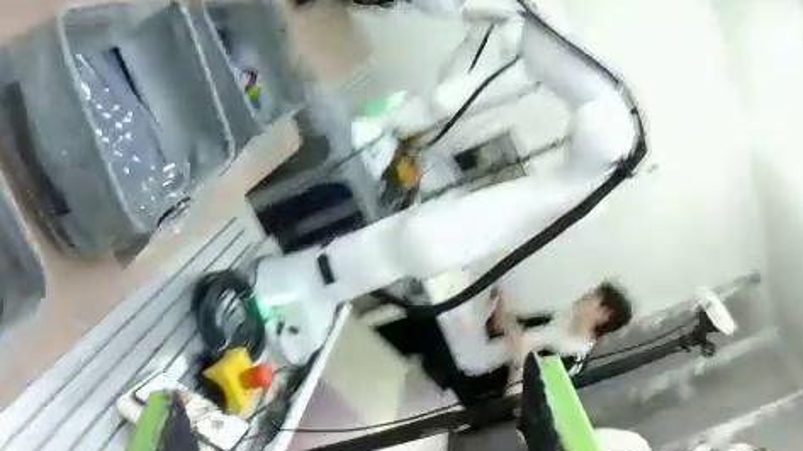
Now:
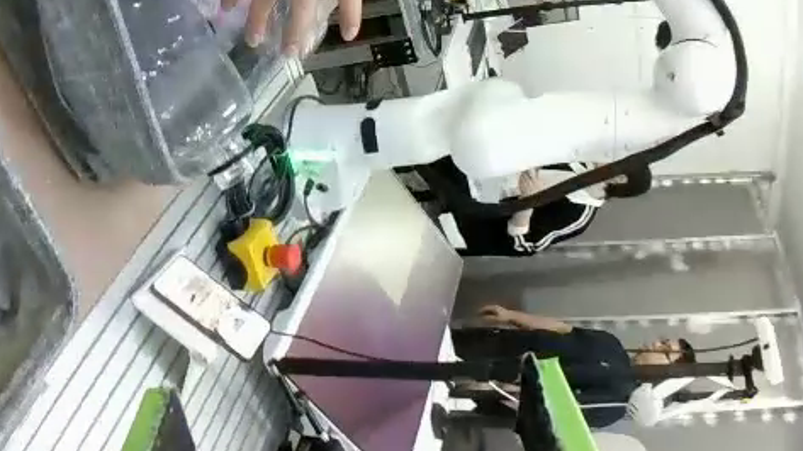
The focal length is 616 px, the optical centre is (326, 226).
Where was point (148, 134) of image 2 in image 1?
[107, 183]
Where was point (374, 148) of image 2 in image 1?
[332, 278]
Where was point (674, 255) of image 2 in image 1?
[679, 386]
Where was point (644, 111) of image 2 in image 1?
[559, 181]
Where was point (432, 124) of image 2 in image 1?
[379, 241]
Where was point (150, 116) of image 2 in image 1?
[106, 166]
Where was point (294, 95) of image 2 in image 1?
[257, 255]
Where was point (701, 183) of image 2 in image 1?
[691, 310]
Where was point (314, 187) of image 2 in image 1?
[286, 328]
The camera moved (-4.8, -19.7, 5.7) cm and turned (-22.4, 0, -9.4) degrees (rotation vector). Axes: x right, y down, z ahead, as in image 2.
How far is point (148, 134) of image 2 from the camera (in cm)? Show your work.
Same point in image 1: (107, 183)
Lens distortion: too large to triangulate
Estimated depth ~ 39.4 cm
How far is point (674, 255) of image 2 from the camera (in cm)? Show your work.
Same point in image 1: (679, 386)
Lens distortion: too large to triangulate
Estimated depth ~ 336.0 cm
